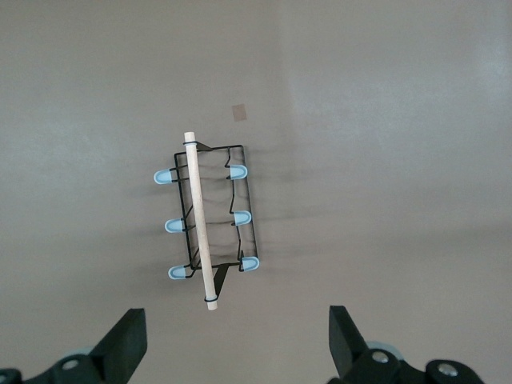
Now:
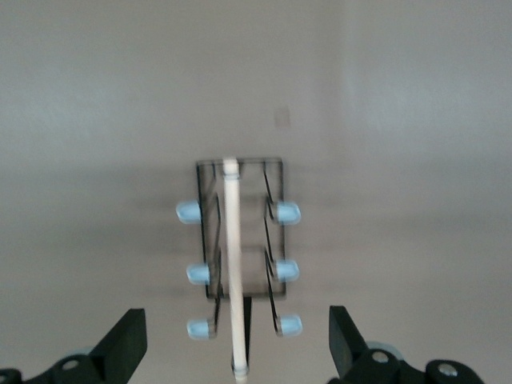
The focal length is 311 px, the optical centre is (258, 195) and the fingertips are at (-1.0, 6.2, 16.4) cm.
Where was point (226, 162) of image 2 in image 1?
[186, 132]
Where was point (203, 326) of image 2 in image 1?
[181, 270]
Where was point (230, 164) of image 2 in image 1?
[188, 134]
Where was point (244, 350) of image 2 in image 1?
[213, 285]
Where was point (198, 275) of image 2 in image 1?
[173, 227]
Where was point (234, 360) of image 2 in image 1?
[205, 294]
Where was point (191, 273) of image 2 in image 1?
[169, 227]
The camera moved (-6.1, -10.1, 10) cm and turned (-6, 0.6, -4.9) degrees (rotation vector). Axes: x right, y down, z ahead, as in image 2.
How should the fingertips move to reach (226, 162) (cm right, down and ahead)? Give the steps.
In image 1: (186, 132)
Lens distortion: small
With the camera's turn undone = (186, 132) rotated by (6, -0.6, 4.9) degrees = (188, 91)
Parallax in y = 91 − 162 = -71 px
Pixels from centre = 91 − 195 = -104 px
Depth = (focal length × move down − pixels from centre × move ahead) / parallax = (311 × (-10.1) − (-104) × 10) / (-71) = (-3141.1 − (-1040)) / (-71) = -2101.1 / (-71) = 29.6 cm
Right of the camera = (x − centre x) × depth / focal length = (226 − 258) × 29.6 / 311 = -3.0 cm
Down from the camera = (y − centre y) × depth / focal length = (162 − 195) × 29.6 / 311 = -3.1 cm
From the fingertips = (right, down, depth) − fingertips = (-3.0, -3.1, 29.6) − (-1.0, 6.2, 16.4) = (-2.0, -9.3, 13.2) cm
Between the fingers? no
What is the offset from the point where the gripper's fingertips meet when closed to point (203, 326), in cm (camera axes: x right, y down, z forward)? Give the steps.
In image 1: (181, 270)
Lens distortion: small
With the camera's turn undone = (181, 270) rotated by (6, -0.6, 4.9) degrees = (174, 230)
Parallax in y = 230 − 326 = -96 px
Pixels from centre = 230 − 195 = 35 px
Depth = (focal length × move down − pixels from centre × move ahead) / parallax = (311 × (-10.1) − 35 × 10) / (-96) = (-3141.1 − 350) / (-96) = -3491.1 / (-96) = 36.4 cm
Right of the camera ≈ -6.5 cm
Down from the camera ≈ 15.5 cm
From the fingertips = (right, down, depth) − fingertips = (-6.5, 15.5, 36.4) − (-1.0, 6.2, 16.4) = (-5.5, 9.3, 20.0) cm
Between the fingers? no
